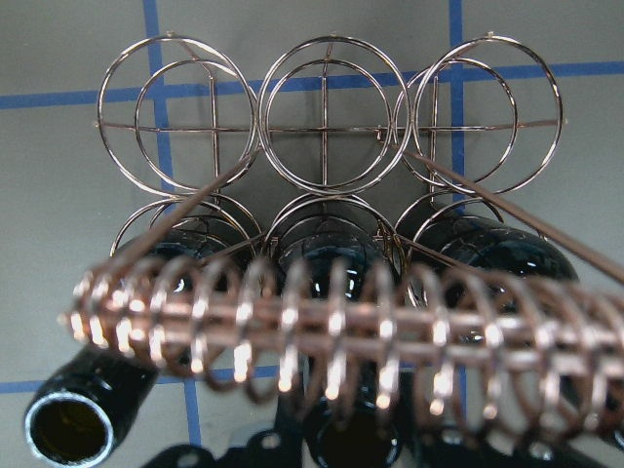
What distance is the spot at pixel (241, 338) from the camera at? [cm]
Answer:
12.7 centimetres.
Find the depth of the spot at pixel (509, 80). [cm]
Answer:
35.5 centimetres.
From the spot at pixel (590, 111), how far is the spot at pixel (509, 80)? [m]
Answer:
0.072 metres.
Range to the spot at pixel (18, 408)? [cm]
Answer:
39.0 centimetres.
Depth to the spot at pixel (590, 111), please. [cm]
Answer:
36.1 centimetres.
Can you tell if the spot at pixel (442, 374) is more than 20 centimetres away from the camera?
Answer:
No.
